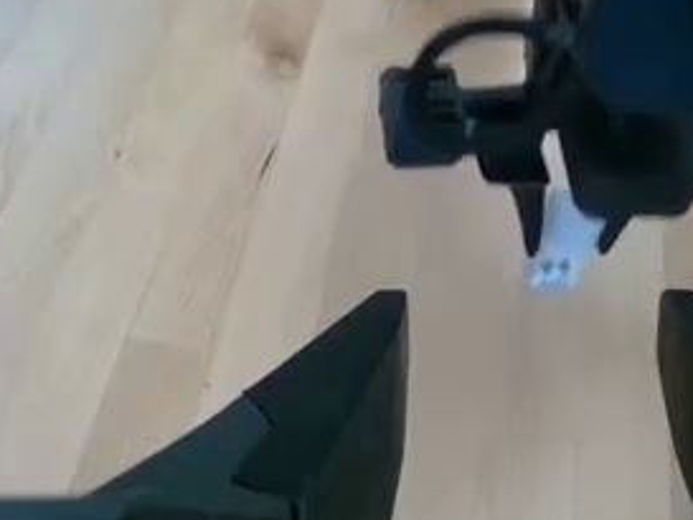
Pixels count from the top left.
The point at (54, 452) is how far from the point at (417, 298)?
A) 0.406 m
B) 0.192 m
B
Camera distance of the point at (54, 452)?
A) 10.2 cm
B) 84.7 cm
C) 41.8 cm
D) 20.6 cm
C
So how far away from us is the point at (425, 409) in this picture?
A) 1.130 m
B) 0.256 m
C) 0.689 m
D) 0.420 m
D
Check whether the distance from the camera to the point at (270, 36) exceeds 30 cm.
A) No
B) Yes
B
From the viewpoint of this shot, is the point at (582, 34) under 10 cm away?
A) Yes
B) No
B
